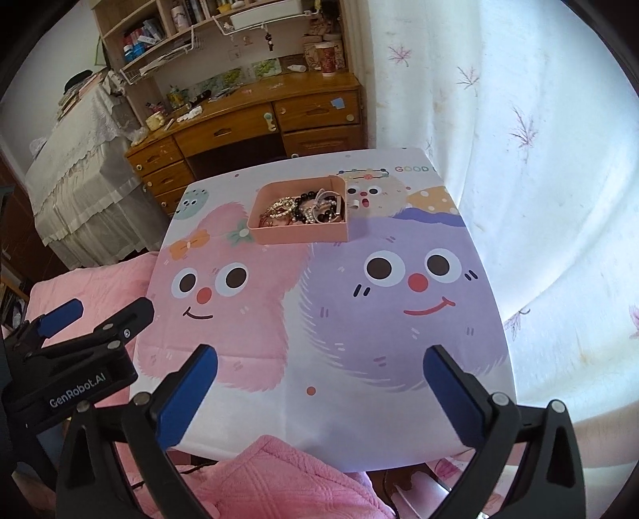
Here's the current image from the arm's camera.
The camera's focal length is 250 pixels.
From the camera, how far is the cartoon-print table at column 319, row 319 in mm?
=> roughly 357 millimeters
Between the cartoon-print table at column 319, row 319 and the pink tray at column 299, row 233, how far is it in mm?
=> roughly 150 millimeters
How far is the spot at pixel column 255, row 439 beyond the spot at pixel column 181, row 397 as seen from the camera in mm?
=> roughly 203 millimeters
Compute the depth of the pink tray at column 299, row 233 in camera coordinates. Answer in mm.
=> roughly 410 millimeters
Say the depth of the spot at pixel column 251, row 152. Answer in mm.
=> roughly 1231 millimeters
What's the camera's distance to the spot at pixel column 428, row 155 in mm?
=> roughly 517 millimeters
closest to cam between the spot at pixel column 466, row 333 and the spot at pixel column 444, row 415?
=> the spot at pixel column 444, row 415
What depth does the camera see the spot at pixel column 507, row 325 at in mm?
=> roughly 287 millimeters
